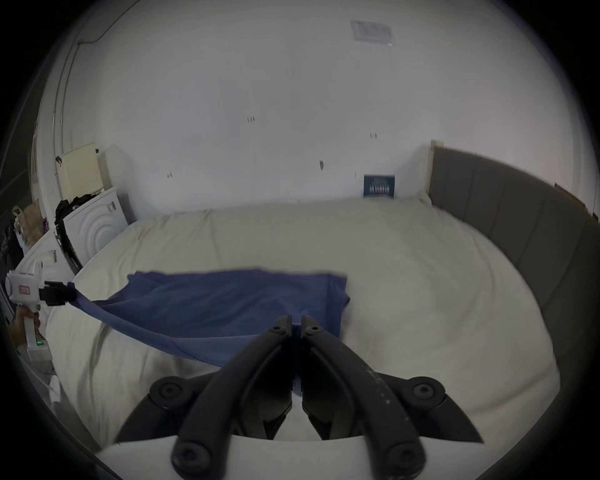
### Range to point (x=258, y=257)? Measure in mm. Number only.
493

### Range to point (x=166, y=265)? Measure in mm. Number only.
486

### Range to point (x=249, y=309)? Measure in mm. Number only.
322

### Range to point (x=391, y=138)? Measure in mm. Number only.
739

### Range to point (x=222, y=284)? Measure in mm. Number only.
389

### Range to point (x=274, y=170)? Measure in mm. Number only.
889

